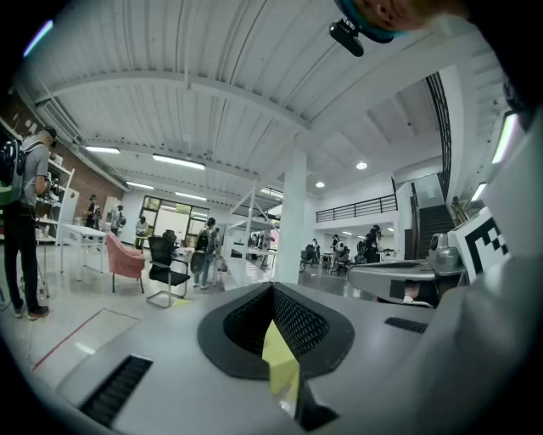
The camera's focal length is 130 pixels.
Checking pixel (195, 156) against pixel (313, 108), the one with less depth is pixel (313, 108).
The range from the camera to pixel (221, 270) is 3.08 metres.
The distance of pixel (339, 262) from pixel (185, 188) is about 6.13 metres.
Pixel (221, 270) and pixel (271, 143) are 3.16 metres apart.
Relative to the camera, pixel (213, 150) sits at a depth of 2.43 metres.
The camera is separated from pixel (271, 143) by 2.12 metres.
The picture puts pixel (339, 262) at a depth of 4.09 metres.
